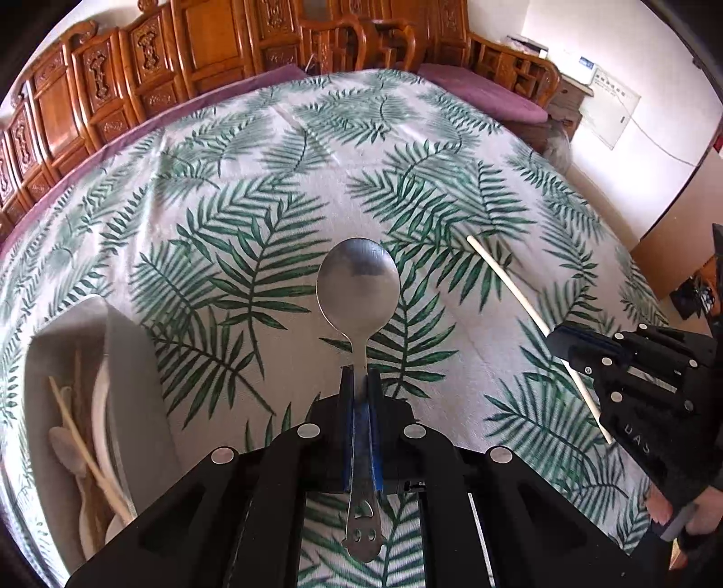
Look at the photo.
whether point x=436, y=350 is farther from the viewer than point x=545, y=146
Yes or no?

no

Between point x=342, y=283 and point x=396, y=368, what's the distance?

5.9 centimeters

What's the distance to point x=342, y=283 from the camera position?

14.0 centimeters

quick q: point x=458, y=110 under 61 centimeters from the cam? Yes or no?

yes

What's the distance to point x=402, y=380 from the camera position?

15.5 centimeters

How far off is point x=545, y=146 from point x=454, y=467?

131.1 centimeters

